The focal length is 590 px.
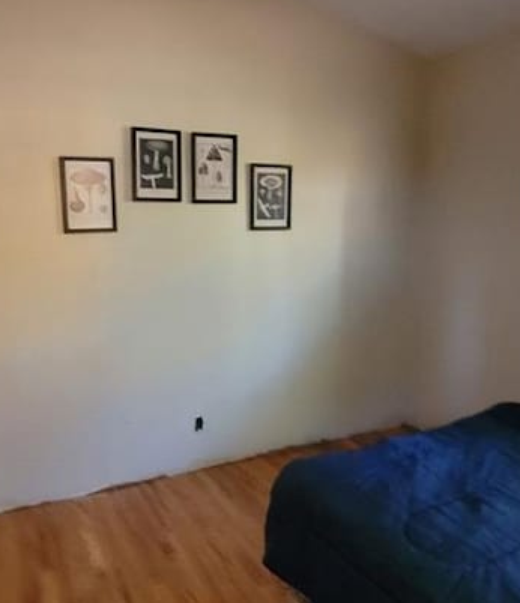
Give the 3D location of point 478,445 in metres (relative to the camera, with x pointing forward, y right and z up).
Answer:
(2.50, 0.89, -0.61)

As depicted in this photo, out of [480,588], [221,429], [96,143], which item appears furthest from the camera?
[221,429]

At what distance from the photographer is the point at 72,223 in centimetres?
290

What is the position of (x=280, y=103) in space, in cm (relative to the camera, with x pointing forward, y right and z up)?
(353, 10, 109)

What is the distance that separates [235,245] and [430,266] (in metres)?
1.41

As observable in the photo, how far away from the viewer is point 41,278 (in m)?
2.85

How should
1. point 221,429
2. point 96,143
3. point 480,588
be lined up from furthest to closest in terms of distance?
1. point 221,429
2. point 96,143
3. point 480,588

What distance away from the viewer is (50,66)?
2822 millimetres

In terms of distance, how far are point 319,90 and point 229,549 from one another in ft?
8.55

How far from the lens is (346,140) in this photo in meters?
3.82

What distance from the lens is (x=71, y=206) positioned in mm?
2896

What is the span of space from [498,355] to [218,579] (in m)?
2.16

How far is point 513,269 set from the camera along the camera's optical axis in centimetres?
351

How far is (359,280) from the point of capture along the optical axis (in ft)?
13.1

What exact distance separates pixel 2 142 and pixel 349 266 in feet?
7.15

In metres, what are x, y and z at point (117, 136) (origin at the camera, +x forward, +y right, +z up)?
(3.03, -0.72, 0.81)

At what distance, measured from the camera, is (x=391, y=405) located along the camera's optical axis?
166 inches

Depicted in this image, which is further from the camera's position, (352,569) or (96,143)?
(96,143)

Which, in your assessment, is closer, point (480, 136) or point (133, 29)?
point (133, 29)

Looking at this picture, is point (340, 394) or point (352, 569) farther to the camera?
point (340, 394)

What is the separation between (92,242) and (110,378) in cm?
71

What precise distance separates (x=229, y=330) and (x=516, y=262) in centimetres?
162

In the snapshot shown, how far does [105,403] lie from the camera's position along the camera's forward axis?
3.09m
